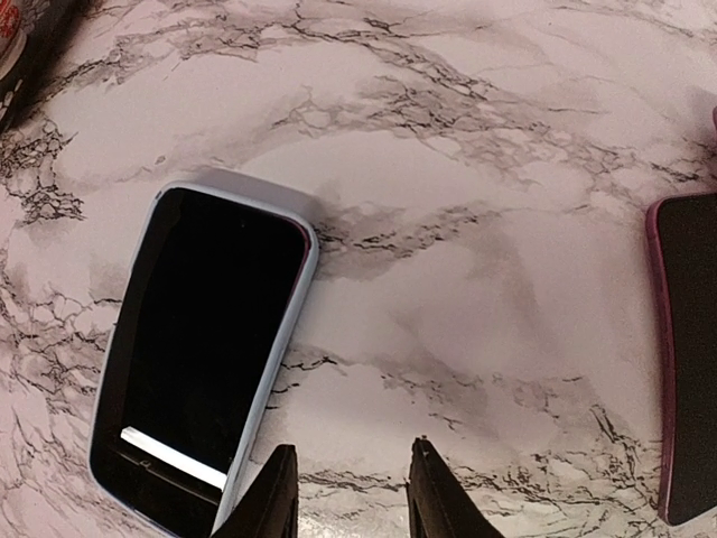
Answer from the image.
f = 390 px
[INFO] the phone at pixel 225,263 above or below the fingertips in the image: above
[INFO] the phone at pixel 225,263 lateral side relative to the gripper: left
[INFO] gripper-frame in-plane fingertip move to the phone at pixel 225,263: 0.047 m to the left, 0.027 m up
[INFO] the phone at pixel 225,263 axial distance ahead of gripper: 0.064 m
